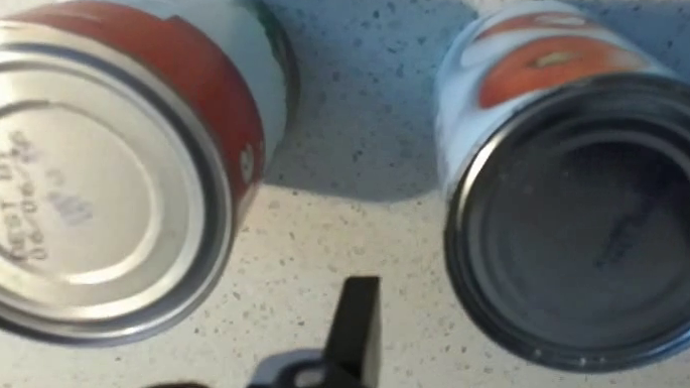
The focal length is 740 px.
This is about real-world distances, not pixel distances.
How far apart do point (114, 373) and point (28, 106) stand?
18.9 cm

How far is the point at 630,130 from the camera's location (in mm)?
148

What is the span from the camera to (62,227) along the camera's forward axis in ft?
0.558

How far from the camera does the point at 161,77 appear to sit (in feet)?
0.518

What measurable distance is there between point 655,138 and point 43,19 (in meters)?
0.127

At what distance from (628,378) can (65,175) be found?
24.4 centimetres

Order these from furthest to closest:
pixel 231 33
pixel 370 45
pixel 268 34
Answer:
pixel 370 45
pixel 268 34
pixel 231 33

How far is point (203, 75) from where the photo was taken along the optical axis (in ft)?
0.566

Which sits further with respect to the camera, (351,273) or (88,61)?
(351,273)

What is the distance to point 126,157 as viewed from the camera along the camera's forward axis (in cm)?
16.2

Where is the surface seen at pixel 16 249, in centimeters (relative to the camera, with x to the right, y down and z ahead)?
(-7.2, 1.2, 17.3)

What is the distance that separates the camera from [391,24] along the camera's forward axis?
0.255 metres

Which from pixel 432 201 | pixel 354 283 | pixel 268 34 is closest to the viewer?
pixel 354 283

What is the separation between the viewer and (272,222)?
289 mm

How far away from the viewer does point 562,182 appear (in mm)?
154

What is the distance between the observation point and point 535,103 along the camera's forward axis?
149 mm

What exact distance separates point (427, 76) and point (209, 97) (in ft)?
0.369

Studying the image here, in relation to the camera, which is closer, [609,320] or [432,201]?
[609,320]

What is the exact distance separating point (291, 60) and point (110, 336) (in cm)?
11.6

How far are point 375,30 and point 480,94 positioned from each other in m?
0.086

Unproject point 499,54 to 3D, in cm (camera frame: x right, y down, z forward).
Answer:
(4.1, -3.7, 19.6)

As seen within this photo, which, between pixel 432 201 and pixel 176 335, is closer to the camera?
pixel 432 201

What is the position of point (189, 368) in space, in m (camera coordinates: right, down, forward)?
(-0.064, 0.073, 0.318)
